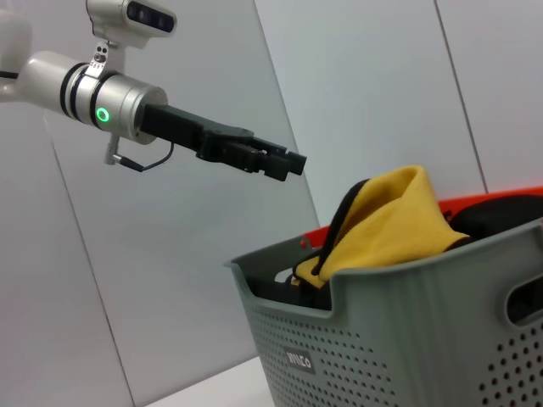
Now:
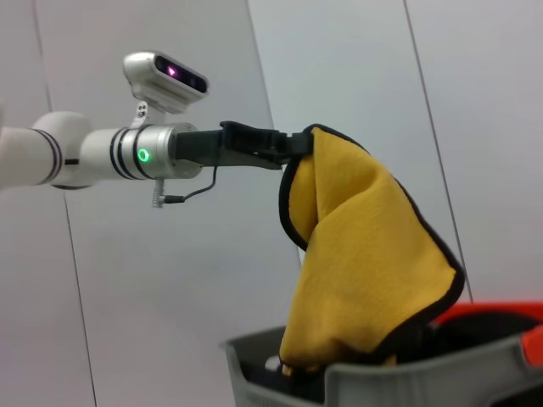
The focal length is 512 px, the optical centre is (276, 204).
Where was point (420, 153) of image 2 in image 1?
[421, 37]
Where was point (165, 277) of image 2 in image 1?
[165, 205]
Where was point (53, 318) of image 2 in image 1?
[56, 256]
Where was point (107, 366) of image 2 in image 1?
[118, 298]
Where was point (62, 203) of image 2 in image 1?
[45, 137]
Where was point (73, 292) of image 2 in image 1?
[72, 228]
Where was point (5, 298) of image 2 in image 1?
[3, 240]
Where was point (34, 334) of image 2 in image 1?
[39, 274]
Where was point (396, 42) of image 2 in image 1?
out of view
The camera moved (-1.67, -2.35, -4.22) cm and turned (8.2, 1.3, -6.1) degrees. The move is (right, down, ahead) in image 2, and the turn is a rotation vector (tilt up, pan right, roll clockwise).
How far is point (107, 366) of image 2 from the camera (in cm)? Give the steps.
In image 1: (118, 298)
Lens distortion: small
Without the rotation = (118, 298) rotated by (-8.2, -1.3, 6.1) degrees = (86, 358)
Shift in x = 86 − 107 = -21 px
Pixels from centre = 86 − 276 = -190 px
Depth = (focal length × move right − pixels from centre × move ahead) ÷ shift = (512 × (-1.67) − (-190) × (-4.22)) ÷ (-21) = (-855.04 − 801.8) ÷ (-21) = -1656.84 ÷ (-21) = 78.9 cm
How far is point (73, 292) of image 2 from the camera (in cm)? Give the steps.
In image 1: (72, 228)
Lens distortion: small
Without the rotation = (72, 228) rotated by (-8.2, -1.3, 6.1) degrees = (50, 280)
Shift in x = 50 − 73 = -23 px
Pixels from centre = 50 − 276 = -226 px
Depth = (focal length × move right − pixels from centre × move ahead) ÷ shift = (512 × (-1.67) − (-226) × (-4.22)) ÷ (-23) = (-855.04 − 953.72) ÷ (-23) = -1808.76 ÷ (-23) = 78.6 cm
